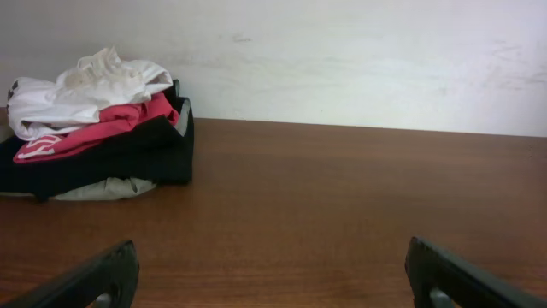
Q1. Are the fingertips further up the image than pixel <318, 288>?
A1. yes

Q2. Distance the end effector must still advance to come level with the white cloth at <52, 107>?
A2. 30.8 cm

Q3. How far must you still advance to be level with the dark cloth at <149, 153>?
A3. 28.3 cm

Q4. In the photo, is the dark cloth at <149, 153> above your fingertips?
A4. yes

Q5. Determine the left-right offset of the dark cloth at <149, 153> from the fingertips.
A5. 17.8 cm to the left

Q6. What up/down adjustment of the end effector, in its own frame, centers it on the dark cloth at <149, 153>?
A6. 9.9 cm down

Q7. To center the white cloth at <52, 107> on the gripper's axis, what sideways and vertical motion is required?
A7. 31.5 cm to the left, 3.9 cm down

